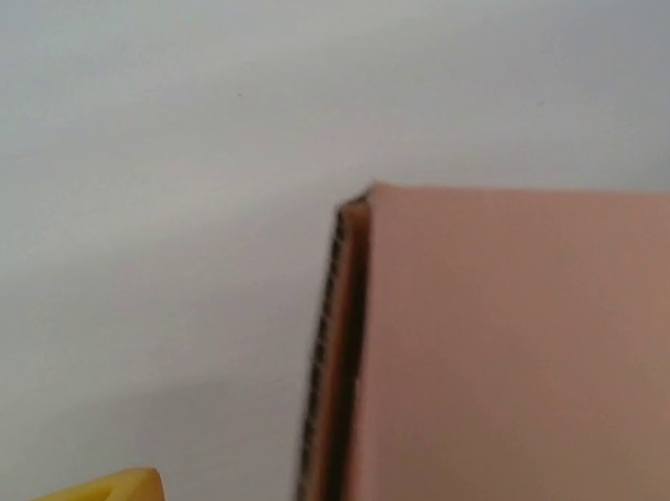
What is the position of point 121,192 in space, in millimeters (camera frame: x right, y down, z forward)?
(-71, -19, 188)

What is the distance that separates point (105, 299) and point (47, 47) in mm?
137

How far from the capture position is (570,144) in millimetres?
193

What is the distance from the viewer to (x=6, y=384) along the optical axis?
0.148 metres

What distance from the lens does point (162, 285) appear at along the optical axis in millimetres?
165

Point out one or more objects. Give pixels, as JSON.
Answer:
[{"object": "pink panel", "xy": [567, 405]}]

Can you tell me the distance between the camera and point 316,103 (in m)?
0.210

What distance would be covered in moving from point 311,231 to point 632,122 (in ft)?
0.382

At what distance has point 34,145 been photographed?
0.668ft

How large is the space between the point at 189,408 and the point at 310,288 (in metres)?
0.047

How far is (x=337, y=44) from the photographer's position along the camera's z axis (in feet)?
0.757

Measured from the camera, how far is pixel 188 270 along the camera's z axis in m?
0.168

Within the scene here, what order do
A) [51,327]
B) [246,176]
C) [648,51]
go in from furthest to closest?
[648,51]
[246,176]
[51,327]

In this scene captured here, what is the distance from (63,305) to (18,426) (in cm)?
3.6

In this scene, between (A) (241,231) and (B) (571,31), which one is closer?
(A) (241,231)

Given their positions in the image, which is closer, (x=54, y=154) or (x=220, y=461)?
(x=220, y=461)

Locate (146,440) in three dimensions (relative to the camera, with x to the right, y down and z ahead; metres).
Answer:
(-0.047, 0.047, 0.137)

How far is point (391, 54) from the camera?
0.225 meters
